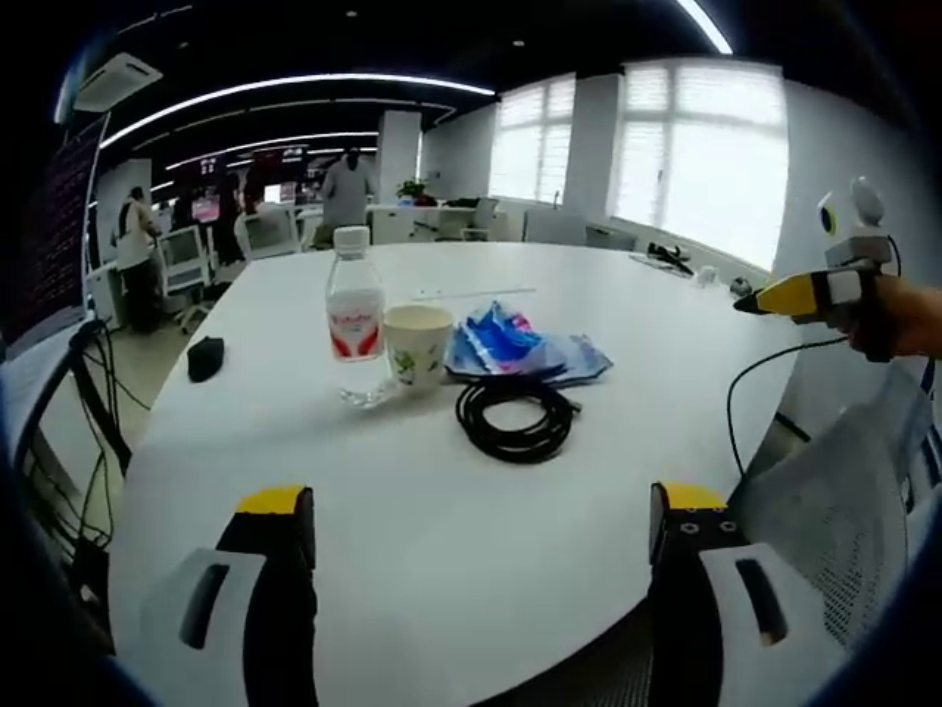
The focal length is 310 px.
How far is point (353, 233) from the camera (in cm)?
23.0
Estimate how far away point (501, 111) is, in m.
3.873
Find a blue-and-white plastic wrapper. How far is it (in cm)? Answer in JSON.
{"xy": [495, 342], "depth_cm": 40.7}
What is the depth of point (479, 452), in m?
0.271
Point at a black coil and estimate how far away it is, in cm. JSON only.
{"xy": [532, 445], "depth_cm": 27.6}
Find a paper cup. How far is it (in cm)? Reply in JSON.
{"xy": [417, 330], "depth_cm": 29.0}
